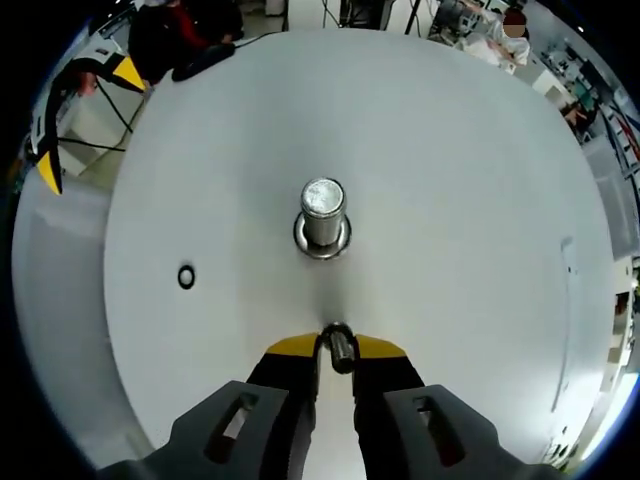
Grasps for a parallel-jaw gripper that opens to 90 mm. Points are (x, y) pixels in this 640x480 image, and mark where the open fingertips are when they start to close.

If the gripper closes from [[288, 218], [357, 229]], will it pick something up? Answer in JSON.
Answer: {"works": true}

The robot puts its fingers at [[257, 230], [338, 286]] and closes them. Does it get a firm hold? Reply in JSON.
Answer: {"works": false, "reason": "slips"}

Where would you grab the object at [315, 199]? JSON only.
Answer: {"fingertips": [[285, 219], [360, 227]]}

